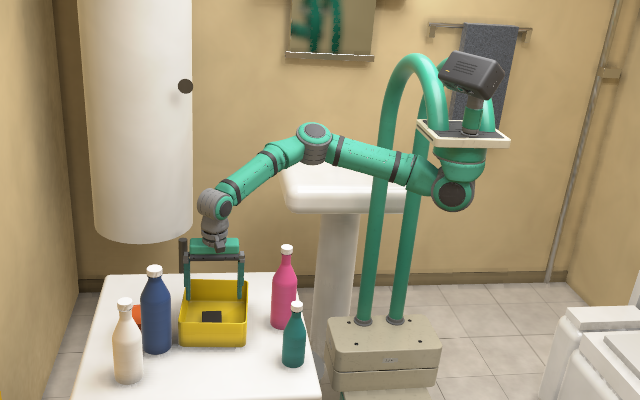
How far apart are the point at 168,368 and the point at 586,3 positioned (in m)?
2.767

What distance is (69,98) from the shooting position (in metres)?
2.925

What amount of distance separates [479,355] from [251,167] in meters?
1.957

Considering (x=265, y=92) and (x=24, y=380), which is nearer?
(x=24, y=380)

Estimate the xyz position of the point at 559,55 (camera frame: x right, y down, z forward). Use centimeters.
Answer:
(126.4, -76.2, 324.1)

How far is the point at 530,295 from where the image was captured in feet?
12.076

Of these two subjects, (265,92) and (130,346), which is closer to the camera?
(130,346)

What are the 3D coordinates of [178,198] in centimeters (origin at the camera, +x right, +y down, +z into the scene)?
(-61.7, -0.7, 268.0)

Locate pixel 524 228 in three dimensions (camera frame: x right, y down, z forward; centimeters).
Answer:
(121.7, 17.0, 365.5)

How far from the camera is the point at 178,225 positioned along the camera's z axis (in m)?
2.730

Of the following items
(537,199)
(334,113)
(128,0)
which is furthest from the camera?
(537,199)

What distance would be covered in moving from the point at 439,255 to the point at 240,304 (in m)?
2.037

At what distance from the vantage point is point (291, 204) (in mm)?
2446

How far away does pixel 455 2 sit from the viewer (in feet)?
9.964

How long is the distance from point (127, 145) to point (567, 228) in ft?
8.564

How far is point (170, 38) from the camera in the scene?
238.4cm

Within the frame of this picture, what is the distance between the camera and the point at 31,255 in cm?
244.0

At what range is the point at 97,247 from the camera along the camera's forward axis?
3261mm

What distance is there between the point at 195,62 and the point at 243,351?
1.737 m

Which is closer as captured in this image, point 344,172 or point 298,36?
point 344,172

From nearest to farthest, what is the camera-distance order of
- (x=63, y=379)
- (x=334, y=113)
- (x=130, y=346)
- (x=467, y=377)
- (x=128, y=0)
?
1. (x=130, y=346)
2. (x=128, y=0)
3. (x=63, y=379)
4. (x=467, y=377)
5. (x=334, y=113)

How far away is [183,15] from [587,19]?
2.083m

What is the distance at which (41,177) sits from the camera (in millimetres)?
2582
